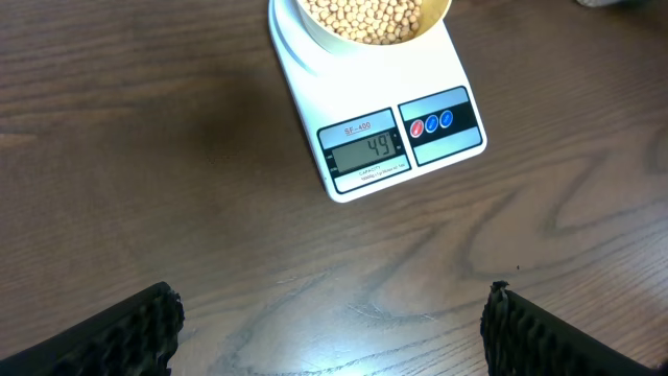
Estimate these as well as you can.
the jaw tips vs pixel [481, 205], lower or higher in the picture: lower
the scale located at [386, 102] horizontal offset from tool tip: right 0.042 meters
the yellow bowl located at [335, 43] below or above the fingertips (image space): above
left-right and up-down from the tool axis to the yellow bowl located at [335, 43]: left 0.001 meters and up 0.059 meters
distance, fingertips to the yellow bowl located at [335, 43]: 0.192 meters
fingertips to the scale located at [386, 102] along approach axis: 0.214 meters
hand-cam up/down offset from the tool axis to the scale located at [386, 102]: up 0.012 meters
